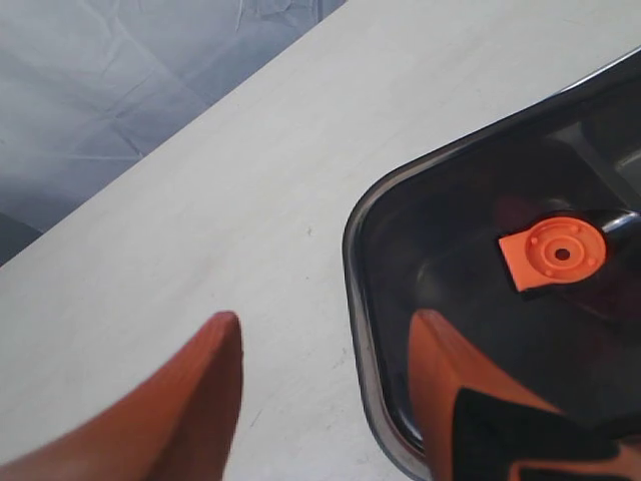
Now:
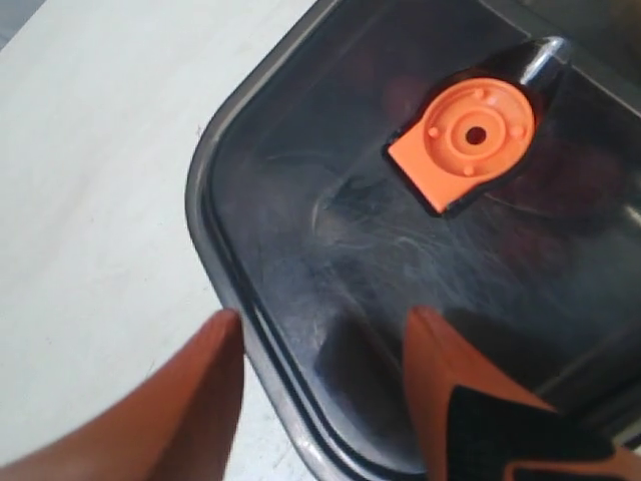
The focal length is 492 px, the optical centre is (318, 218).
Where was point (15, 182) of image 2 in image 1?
[178, 282]
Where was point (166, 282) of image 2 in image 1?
[300, 368]
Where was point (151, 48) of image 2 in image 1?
[301, 197]
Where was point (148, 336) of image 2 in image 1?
[282, 411]
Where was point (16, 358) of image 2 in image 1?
hidden
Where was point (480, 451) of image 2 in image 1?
on the gripper
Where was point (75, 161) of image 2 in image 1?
[231, 271]
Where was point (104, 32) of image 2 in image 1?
[264, 182]
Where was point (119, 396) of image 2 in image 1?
[252, 459]
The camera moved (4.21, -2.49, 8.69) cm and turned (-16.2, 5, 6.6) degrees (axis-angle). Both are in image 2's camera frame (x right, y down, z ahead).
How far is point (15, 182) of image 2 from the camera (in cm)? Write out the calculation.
Match in image 1: (178, 282)
Lens distortion: small
Corrected for the turn = (178, 282) rotated by (16.2, -5, -6.6) degrees = (131, 161)
Shift in x = 131 - 15 = 116 px
Pixels from centre = 131 - 318 = -187 px
Depth = (focal length * move right - pixels from centre * move ahead) / shift = (492 * 4.21 - (-187) * 8.69) / 116 = (2071.32 - (-1625.03)) / 116 = 3696.35 / 116 = 31.9 cm
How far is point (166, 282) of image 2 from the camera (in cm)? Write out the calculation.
Match in image 1: (300, 368)
Lens distortion: small
Corrected for the turn = (300, 368) rotated by (16.2, -5, -6.6) degrees = (267, 229)
Shift in x = 267 - 166 = 101 px
Pixels from centre = 267 - 318 = -51 px
Depth = (focal length * move right - pixels from centre * move ahead) / shift = (492 * 4.21 - (-51) * 8.69) / 101 = (2071.32 - (-443.19)) / 101 = 2514.51 / 101 = 24.9 cm
